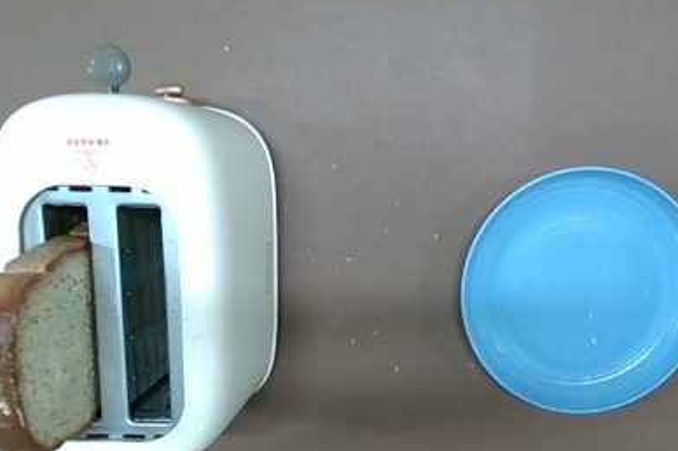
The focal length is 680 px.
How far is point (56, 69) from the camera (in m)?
0.518
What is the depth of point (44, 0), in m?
0.509
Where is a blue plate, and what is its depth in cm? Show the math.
Location: (588, 268)
Opposite edges: (585, 168), (585, 411)
Apparent span = 411 - 168 = 243 px
Real span ≈ 19.8 cm
Depth = focal length * real span / apparent span = 680 * 19.8 / 243 = 55.4 cm
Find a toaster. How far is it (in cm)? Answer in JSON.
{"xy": [168, 175], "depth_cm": 37.7}
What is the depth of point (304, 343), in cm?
56.3
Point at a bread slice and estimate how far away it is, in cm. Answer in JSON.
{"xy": [32, 317], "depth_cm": 33.2}
